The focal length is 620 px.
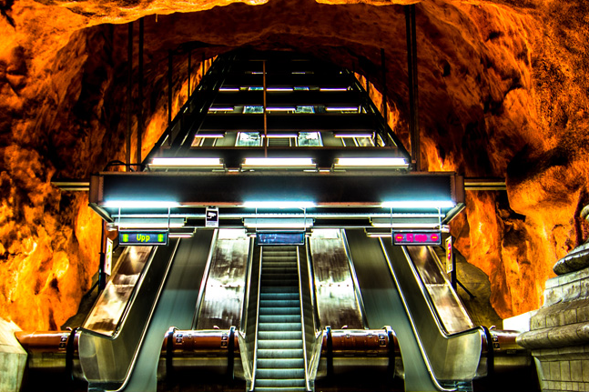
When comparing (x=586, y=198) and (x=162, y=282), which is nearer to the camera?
(x=586, y=198)

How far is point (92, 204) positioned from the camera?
428 inches

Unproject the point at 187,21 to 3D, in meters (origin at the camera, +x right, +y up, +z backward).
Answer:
(-2.57, 4.21, -14.89)

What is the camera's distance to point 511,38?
32.1 ft

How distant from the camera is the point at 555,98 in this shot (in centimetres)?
917

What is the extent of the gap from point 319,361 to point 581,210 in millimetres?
4515

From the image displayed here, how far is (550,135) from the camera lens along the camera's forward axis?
31.8 feet

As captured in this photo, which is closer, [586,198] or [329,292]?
[586,198]

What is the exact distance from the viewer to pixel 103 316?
12339 millimetres

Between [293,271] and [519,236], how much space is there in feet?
17.4

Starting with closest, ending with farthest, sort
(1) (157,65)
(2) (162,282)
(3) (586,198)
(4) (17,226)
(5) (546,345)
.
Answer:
(5) (546,345)
(3) (586,198)
(4) (17,226)
(2) (162,282)
(1) (157,65)

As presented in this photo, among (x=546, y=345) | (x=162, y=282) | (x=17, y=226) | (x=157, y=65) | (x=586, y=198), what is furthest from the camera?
(x=157, y=65)

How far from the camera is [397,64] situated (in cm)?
1556

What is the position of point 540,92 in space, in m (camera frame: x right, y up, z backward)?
(3.68, 1.56, -9.39)

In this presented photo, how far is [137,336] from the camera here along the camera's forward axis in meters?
12.2

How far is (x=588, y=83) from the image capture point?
8284 mm

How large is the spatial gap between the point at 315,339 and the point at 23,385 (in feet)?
16.9

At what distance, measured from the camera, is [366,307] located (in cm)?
1272

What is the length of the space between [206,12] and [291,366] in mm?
8683

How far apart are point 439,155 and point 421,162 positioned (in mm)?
1163

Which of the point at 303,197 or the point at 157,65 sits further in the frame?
the point at 157,65

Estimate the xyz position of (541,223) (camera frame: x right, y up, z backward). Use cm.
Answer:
(437, -48, -1112)

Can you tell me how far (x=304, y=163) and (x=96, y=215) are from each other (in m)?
7.75
